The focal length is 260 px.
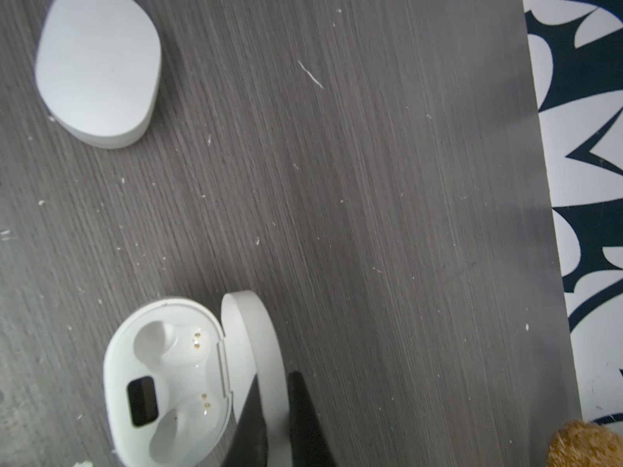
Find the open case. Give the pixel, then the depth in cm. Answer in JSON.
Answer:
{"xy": [163, 384], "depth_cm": 8.7}

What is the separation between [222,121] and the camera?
14.9cm

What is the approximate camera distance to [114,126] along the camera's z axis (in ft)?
0.328

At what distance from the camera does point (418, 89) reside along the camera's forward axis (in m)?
0.246

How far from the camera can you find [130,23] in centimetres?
10.4

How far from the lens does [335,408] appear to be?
7.38 inches

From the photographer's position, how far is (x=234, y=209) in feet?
0.495

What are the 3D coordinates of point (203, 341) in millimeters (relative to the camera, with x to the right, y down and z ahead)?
(-42, 39, 96)

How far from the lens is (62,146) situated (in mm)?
107

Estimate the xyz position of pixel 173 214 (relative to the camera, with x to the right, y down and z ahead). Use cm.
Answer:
(-7.4, -1.0, 13.3)

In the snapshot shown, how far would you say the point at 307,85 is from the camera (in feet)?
0.595

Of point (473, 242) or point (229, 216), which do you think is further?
point (473, 242)

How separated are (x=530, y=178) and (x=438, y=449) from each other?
306 mm

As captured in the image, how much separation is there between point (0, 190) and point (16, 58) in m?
0.055

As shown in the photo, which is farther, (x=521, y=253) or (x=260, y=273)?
(x=521, y=253)

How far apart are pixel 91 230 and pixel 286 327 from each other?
4.71 inches

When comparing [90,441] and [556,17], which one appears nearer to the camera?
[90,441]

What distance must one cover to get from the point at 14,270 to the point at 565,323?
564 mm
